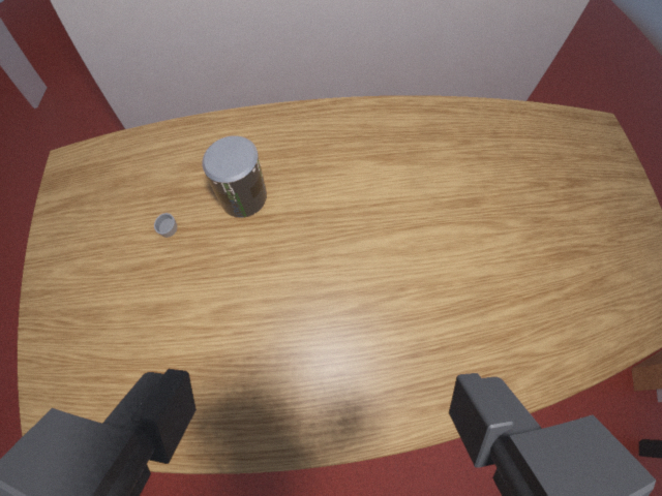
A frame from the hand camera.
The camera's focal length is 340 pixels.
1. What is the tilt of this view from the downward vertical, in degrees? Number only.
21
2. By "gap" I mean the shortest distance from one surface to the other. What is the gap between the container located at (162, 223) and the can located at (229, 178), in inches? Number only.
3
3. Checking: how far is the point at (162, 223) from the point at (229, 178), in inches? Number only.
7
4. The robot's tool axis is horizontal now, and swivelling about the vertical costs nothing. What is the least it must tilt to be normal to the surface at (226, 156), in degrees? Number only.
90
